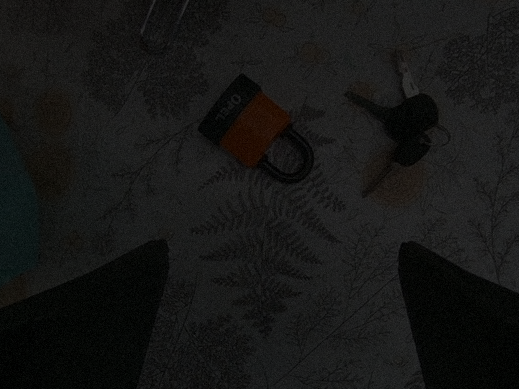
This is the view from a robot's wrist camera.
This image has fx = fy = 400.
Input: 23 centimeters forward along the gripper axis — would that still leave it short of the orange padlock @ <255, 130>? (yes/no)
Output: no
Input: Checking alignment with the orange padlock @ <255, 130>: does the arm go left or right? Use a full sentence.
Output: To reach the orange padlock @ <255, 130>, the hand has to go left.
